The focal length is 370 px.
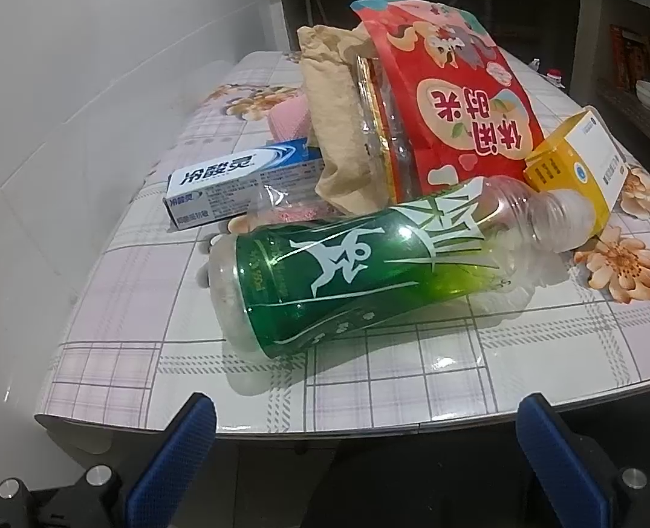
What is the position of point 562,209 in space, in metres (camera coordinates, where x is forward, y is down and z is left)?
(0.188, -0.036, -0.140)

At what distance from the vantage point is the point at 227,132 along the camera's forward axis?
43.9 centimetres

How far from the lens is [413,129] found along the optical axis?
0.734 ft

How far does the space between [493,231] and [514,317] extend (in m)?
0.065

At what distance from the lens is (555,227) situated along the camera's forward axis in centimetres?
18.7

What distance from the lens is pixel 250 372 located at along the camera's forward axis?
205mm

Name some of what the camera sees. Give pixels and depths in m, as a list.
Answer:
- red bag (453, 102): 0.229 m
- green bottle (356, 268): 0.172 m
- toothpaste box (241, 181): 0.294 m
- floral table (483, 374): 0.180 m
- yellow box (574, 162): 0.217 m

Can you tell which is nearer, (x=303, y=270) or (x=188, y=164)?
(x=303, y=270)

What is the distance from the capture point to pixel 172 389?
0.667 ft

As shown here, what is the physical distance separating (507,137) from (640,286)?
14.9 cm

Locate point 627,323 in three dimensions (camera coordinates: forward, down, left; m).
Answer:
(0.179, 0.034, -0.194)

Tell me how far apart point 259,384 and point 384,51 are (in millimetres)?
229

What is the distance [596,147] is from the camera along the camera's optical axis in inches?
9.34

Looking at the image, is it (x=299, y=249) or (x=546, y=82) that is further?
(x=546, y=82)

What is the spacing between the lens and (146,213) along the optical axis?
339mm

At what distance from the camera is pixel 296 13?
3.912ft

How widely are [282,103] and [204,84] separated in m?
0.334

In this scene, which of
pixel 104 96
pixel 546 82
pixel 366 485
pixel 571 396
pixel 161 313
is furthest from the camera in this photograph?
pixel 546 82
